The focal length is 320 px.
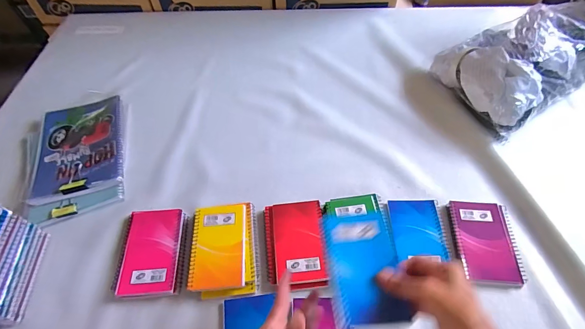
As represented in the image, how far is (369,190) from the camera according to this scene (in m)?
0.579

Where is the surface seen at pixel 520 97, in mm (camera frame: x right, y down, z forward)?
(417, -123, 584)

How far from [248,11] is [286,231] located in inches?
27.48

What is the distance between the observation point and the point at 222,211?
531 mm

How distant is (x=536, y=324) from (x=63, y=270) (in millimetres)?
710

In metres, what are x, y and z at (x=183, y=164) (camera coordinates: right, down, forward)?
(-0.208, 0.000, 0.611)

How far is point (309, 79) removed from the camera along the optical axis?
2.394ft

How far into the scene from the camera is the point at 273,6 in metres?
0.912

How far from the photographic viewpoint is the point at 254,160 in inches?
24.12

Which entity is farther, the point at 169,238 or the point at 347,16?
the point at 347,16

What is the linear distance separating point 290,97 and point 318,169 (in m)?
0.190

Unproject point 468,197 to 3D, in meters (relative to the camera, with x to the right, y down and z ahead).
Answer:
(0.310, 0.057, 0.562)

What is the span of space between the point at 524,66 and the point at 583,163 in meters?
0.294

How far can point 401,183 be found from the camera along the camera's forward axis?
586mm

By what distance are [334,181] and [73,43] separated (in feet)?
2.541

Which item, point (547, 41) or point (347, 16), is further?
point (347, 16)

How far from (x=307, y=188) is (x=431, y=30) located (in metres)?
0.563

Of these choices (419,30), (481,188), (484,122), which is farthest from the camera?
(419,30)

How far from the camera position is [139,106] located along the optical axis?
2.240ft

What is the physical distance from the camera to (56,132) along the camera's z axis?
63.3 centimetres

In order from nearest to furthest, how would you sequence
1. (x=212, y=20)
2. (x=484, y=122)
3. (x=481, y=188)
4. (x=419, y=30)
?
(x=481, y=188) → (x=484, y=122) → (x=419, y=30) → (x=212, y=20)

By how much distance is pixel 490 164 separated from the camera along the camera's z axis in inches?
23.08

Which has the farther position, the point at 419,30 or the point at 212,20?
the point at 212,20
